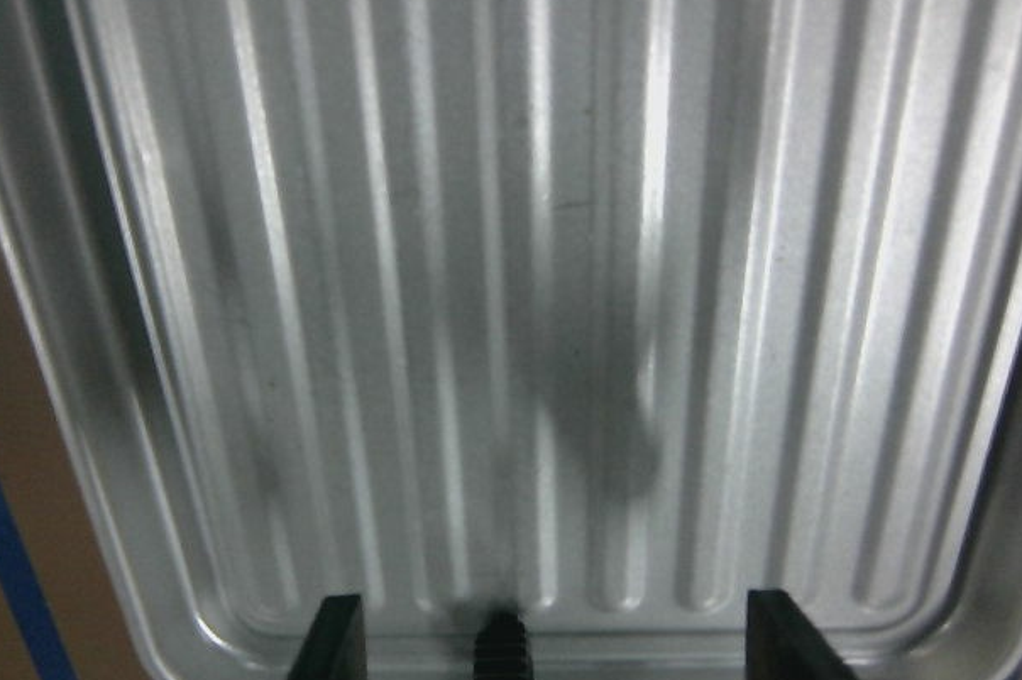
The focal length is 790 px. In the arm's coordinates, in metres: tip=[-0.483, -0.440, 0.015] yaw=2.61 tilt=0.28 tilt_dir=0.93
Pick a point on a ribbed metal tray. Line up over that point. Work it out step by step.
Ribbed metal tray: pixel (567, 279)
Spot straight below the gripper: (548, 546)
Error right in the picture ≈ 0.004 m
Error up in the picture ≈ 0.067 m
Picture right, in the arm's axes = (cos(yaw), sin(yaw)) = (cos(2.61), sin(2.61)) = (-0.862, 0.507)
Picture up, in the arm's axes = (-sin(yaw), cos(yaw)) = (-0.507, -0.862)
Move = error right × picture right + error up × picture up = 0.004 × (-0.862, 0.507) + 0.067 × (-0.507, -0.862) = (-0.037, -0.056) m
New position = tip + move = (-0.483, -0.440) + (-0.037, -0.056) = (-0.520, -0.496) m
Length of the move = √((-0.037)² + (-0.056)²) = 0.067 m
Already lined up (within 0.02 m)? 0.067 ≥ 0.02, so no
